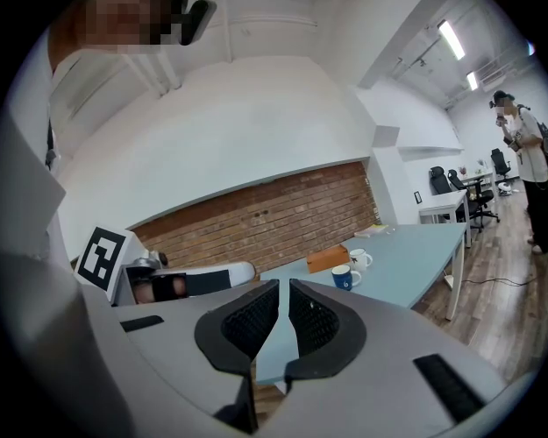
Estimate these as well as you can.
Distance of the point at (316, 247) from the lens? Round it. -> 102 cm.
Which one is more in the foreground, the white cup seen at (359, 259) or the point at (297, 97)? -> The white cup seen at (359, 259).
From this vantage point, how far off is the point at (183, 144)? Round it. -> 84 cm.
